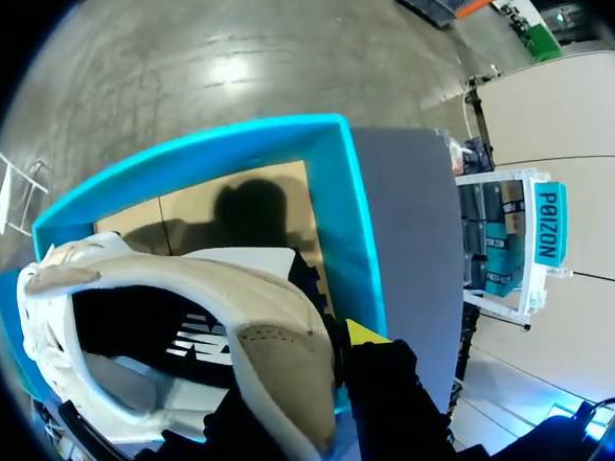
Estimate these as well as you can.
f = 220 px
Question: Has the spot at pixel (415, 330) got more than 0.7 m of space between it and the camera?
Answer: No.

Question: Has the spot at pixel (486, 332) got more than 0.53 m of space between it and the camera?
Answer: Yes.

Question: Has the spot at pixel (358, 141) got more than 0.76 m of space between it and the camera?
Answer: No.

Question: Has the spot at pixel (385, 153) got more than 0.26 m of space between it and the camera?
Answer: Yes.

Question: Has the spot at pixel (451, 401) got more than 3 m of space between it and the camera?
Answer: No.

